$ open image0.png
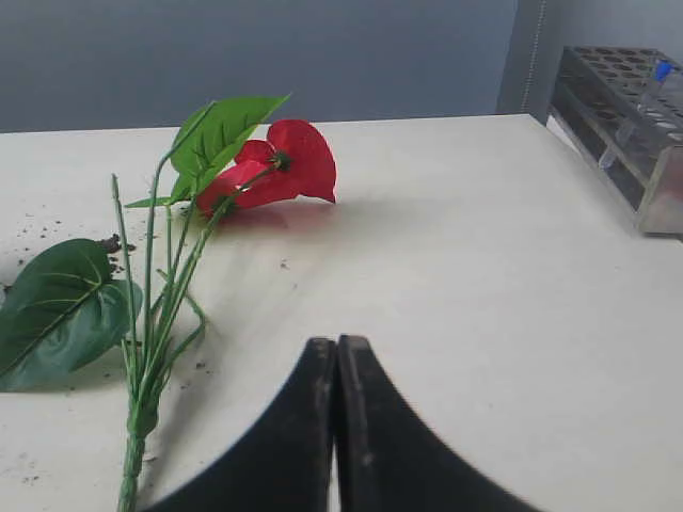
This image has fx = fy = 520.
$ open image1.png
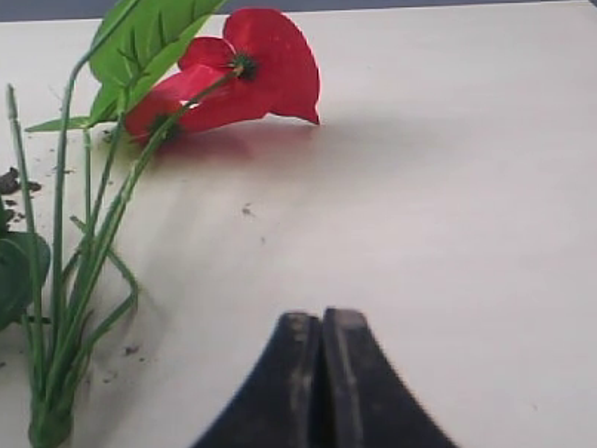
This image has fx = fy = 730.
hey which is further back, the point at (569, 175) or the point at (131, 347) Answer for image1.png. point at (569, 175)
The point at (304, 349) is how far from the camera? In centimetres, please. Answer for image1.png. 10.2
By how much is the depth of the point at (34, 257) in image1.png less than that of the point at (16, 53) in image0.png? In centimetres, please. 54.5
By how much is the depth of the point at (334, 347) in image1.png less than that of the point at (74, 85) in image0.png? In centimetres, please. 83.5
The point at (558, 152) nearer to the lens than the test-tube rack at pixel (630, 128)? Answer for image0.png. No.
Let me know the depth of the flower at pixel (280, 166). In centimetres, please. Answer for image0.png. 47.4
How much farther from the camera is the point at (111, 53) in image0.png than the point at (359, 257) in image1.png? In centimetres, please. 51.1
